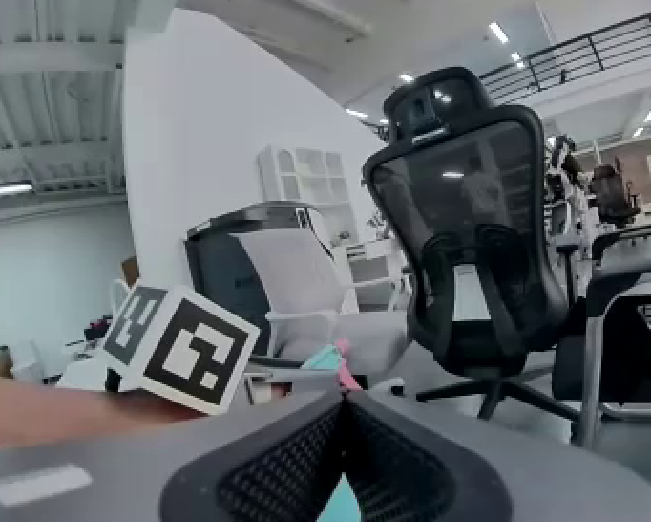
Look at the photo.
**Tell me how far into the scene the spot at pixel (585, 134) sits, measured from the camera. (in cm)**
approximately 367.0 cm

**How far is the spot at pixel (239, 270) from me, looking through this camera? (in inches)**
approximately 51.2 in

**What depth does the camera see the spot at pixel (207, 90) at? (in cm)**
approximately 242.4 cm

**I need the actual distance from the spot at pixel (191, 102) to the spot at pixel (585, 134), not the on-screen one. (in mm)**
approximately 5983 mm

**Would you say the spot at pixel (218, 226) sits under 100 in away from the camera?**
yes

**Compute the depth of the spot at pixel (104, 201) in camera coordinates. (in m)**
approximately 3.772 m

